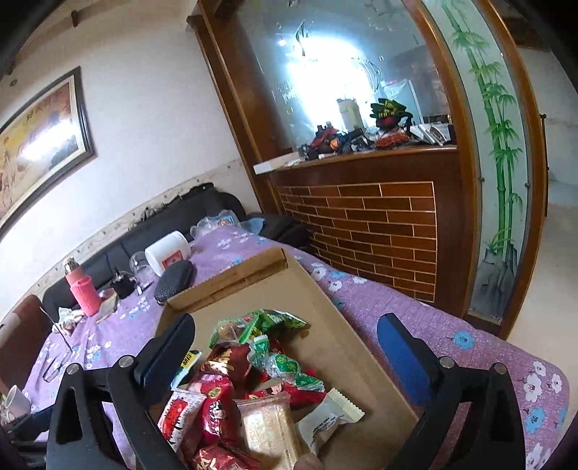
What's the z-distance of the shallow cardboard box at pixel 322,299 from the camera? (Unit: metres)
about 0.219 metres

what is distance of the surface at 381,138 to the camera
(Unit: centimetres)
about 67.8 centimetres

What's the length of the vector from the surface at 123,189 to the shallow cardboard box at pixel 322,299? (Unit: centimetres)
about 181.0 centimetres

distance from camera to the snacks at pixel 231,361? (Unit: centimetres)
about 17.8 centimetres

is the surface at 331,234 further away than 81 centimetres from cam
yes

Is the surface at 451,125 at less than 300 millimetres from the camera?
no

